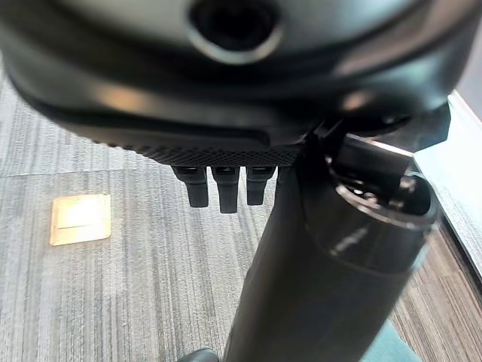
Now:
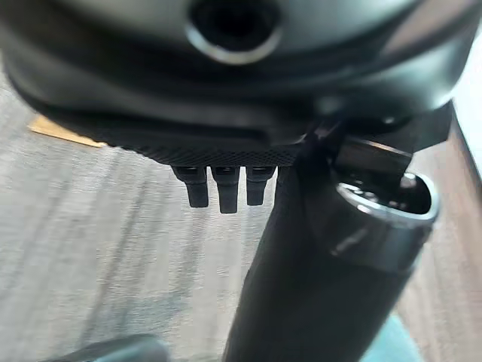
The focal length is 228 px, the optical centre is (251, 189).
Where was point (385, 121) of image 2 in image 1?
on the gripper
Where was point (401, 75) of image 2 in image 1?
on the gripper
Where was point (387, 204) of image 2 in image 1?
on the gripper
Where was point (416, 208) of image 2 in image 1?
on the gripper
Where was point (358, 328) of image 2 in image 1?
on the gripper
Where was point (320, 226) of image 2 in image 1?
on the gripper
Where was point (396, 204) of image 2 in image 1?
on the gripper
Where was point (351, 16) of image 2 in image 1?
on the gripper
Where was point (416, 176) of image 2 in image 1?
on the gripper
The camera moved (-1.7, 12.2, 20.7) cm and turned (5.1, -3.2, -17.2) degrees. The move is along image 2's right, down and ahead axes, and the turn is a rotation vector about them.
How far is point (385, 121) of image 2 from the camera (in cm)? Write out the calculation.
In image 1: it moves with the camera, so can't triangulate
Estimated depth ~ 6.1 cm
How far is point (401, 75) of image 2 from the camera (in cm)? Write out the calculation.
In image 1: it moves with the camera, so can't triangulate
Estimated depth ~ 5.0 cm
